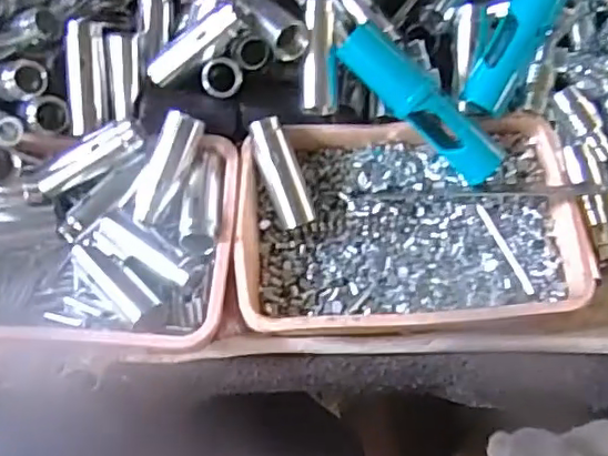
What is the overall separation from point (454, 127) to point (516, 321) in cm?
12.1

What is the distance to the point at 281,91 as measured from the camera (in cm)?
43.0

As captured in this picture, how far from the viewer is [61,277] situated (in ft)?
1.37

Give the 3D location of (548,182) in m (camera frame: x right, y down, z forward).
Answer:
(0.155, -0.029, 0.414)

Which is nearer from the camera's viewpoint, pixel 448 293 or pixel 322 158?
pixel 448 293

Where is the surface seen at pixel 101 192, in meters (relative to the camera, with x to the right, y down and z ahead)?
(-0.126, -0.022, 0.415)

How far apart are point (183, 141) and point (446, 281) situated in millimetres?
182

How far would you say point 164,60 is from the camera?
418 millimetres

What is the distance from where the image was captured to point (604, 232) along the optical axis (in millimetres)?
409

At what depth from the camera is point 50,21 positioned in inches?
16.79

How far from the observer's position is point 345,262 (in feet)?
1.34

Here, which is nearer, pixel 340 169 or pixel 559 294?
pixel 559 294

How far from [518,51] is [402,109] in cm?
8.3

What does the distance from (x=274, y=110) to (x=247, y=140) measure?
1.11 inches

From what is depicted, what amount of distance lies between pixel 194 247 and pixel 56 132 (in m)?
0.12

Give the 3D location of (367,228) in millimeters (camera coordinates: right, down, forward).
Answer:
(41, 0, 417)

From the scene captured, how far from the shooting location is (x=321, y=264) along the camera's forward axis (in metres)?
0.41

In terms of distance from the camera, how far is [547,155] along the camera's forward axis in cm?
41.5

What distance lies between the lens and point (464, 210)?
41.7 centimetres

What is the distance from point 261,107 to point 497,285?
18.6cm

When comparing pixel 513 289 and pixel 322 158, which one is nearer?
pixel 513 289
